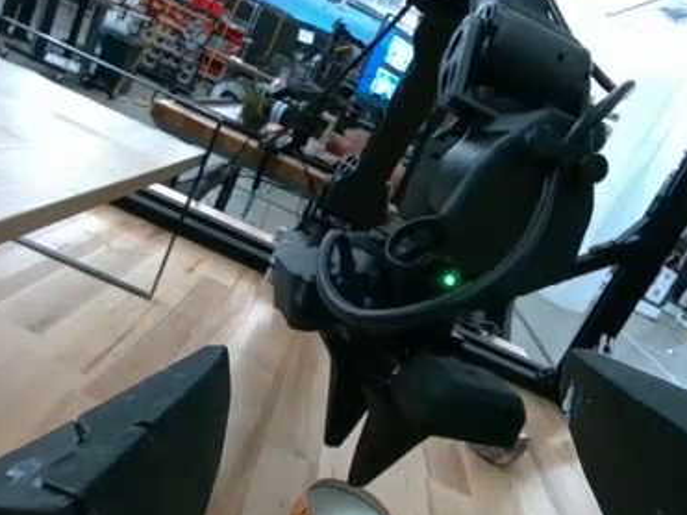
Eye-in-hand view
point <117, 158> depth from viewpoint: 39.2 cm
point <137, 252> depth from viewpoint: 66.0 cm
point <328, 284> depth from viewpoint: 29.8 cm
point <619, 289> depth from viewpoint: 76.0 cm
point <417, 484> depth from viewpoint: 46.7 cm
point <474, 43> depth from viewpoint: 31.3 cm
